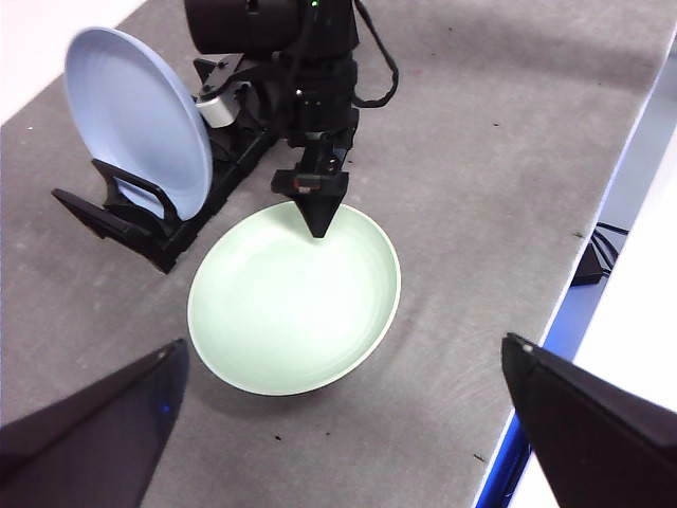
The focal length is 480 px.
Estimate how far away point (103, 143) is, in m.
0.526
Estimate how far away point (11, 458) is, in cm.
7.1
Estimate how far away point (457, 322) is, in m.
0.419
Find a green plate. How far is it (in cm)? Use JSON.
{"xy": [290, 307], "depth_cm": 45.7}
